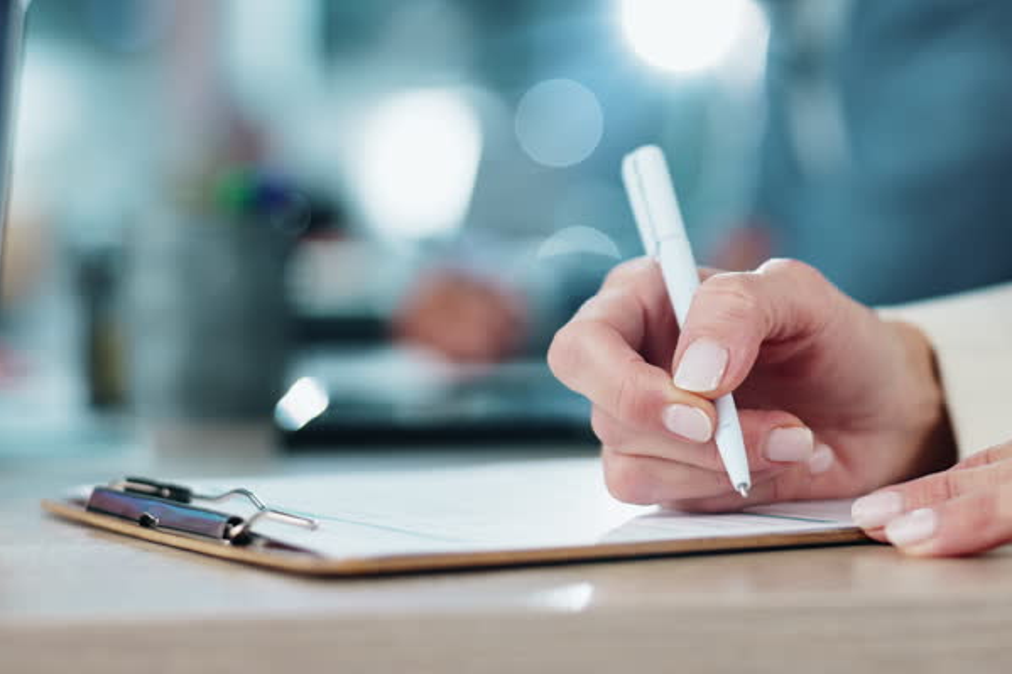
Of the white pen at (678, 277) and the clipboard, the bigger one in real life is the clipboard.
The real-world width of the white pen at (678, 277) is close to 0.013 m.
The distance separating the metal clipboard clip at (186, 510) and the white pen at (678, 277) is roughly 0.192 m.
